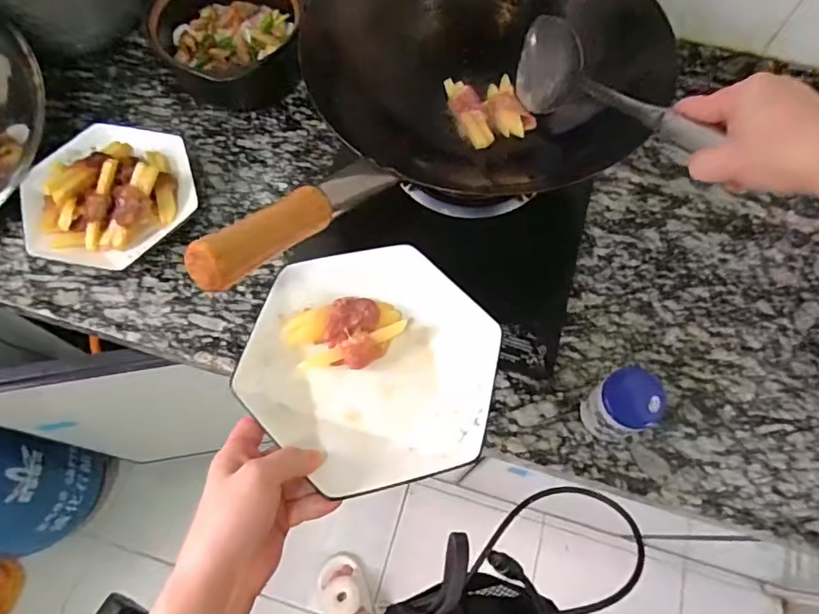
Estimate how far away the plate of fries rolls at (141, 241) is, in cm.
62.7
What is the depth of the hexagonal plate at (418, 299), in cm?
42.7
